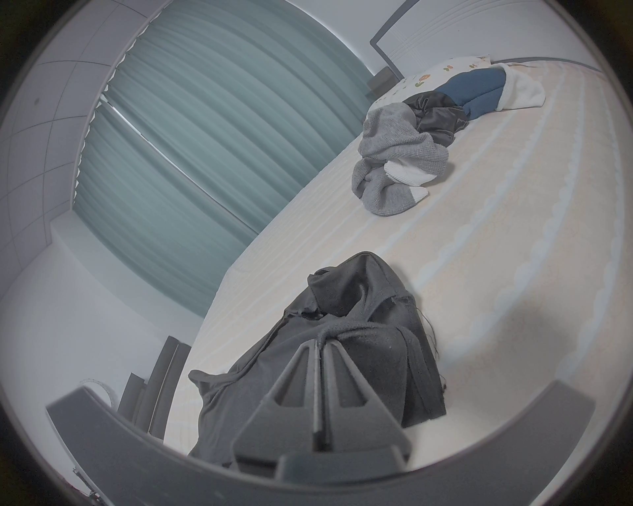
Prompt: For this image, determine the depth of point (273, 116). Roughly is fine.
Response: around 106 centimetres

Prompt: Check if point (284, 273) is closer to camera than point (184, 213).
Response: yes

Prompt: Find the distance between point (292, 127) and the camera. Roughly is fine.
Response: around 113 centimetres

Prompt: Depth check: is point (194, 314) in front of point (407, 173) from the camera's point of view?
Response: no

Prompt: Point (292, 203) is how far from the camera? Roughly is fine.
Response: around 98 centimetres

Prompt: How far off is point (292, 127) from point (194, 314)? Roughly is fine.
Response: around 255 centimetres

